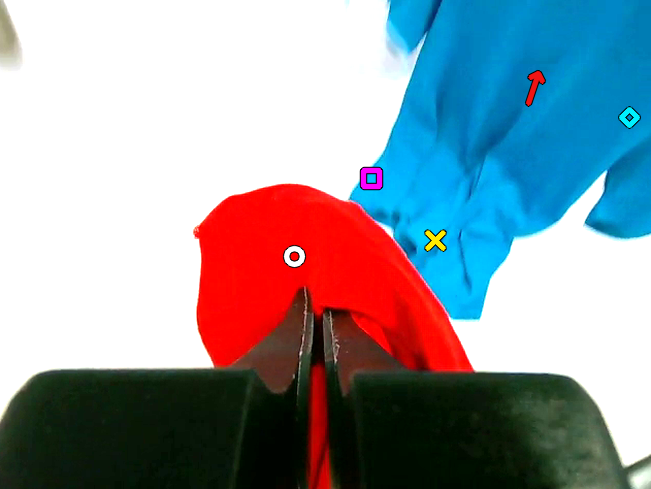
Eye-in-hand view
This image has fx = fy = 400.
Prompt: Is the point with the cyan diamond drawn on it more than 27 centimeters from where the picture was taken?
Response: yes

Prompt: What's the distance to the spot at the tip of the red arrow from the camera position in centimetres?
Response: about 49.7 centimeters

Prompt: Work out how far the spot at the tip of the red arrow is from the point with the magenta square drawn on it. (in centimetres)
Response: about 25.1 centimeters

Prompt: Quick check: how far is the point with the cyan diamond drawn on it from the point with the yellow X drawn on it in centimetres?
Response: about 25.3 centimeters

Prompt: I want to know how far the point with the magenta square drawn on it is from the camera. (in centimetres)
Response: about 60.6 centimeters

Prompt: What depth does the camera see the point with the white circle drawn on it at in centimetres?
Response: about 14.4 centimeters

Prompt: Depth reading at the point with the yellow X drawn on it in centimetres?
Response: about 55.1 centimeters

